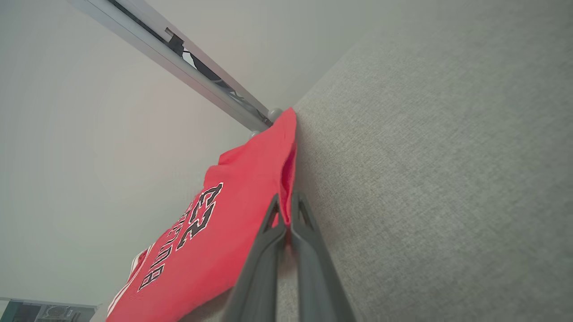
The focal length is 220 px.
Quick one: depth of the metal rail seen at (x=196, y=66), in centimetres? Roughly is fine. 45 cm
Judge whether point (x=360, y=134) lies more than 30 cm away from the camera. no
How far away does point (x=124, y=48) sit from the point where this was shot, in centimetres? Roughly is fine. 38 cm
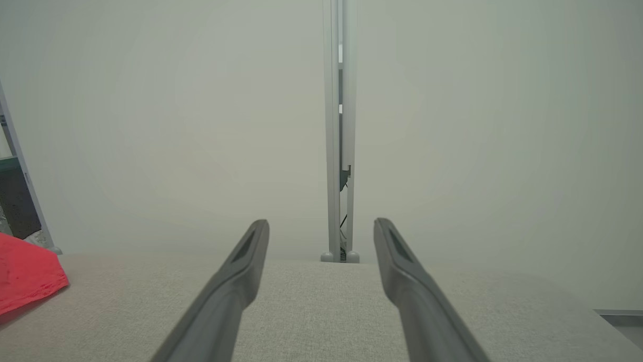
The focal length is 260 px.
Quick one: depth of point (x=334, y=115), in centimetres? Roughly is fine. 67 cm
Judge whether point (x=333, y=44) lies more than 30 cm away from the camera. yes
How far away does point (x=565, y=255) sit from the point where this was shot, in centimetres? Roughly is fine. 67 cm
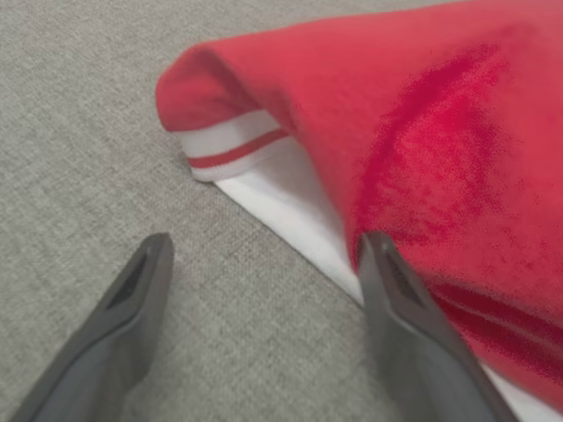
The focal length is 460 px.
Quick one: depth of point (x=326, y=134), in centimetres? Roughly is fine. 10 cm
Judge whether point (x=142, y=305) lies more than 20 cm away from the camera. no
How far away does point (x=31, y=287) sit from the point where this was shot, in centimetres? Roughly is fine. 10 cm
